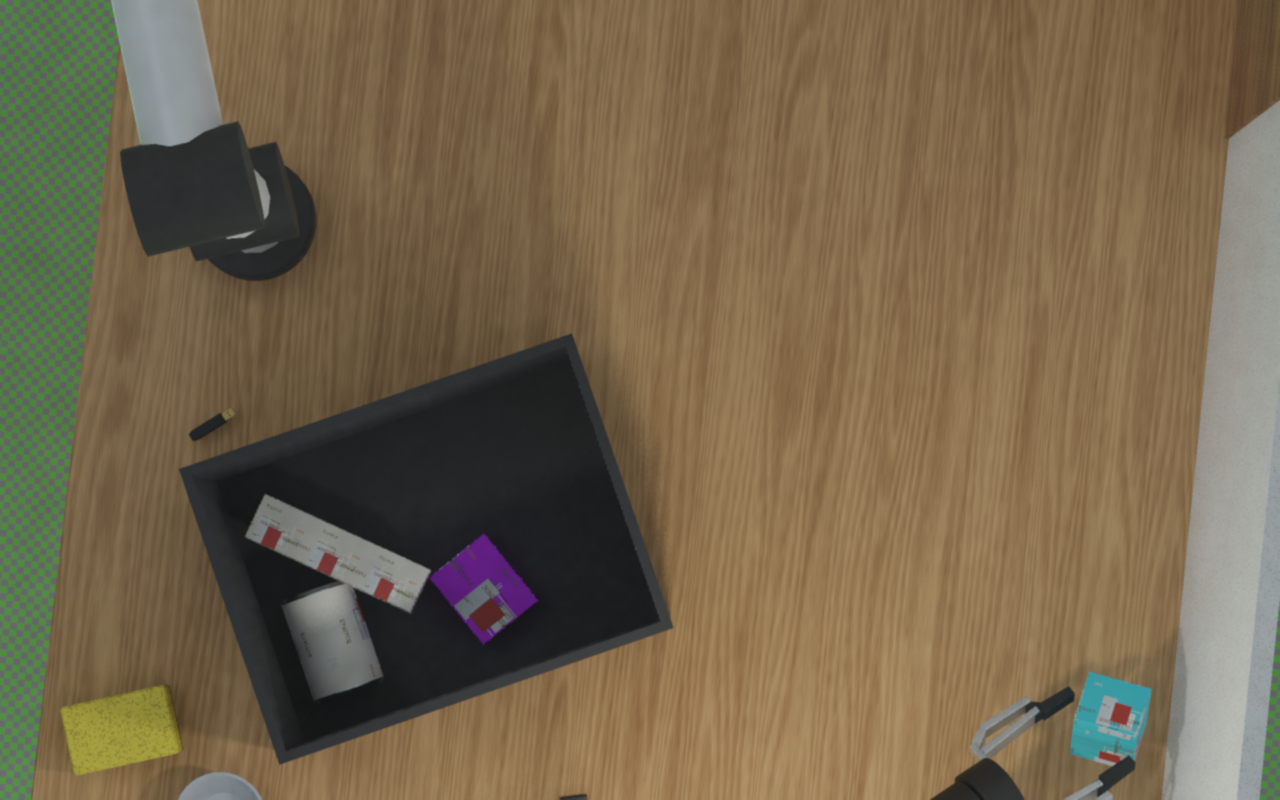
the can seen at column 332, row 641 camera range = 3.8 m
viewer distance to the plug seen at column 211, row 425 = 3.9 m
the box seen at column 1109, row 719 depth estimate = 3.7 m
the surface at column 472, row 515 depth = 3.9 m
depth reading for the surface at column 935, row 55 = 3.9 m
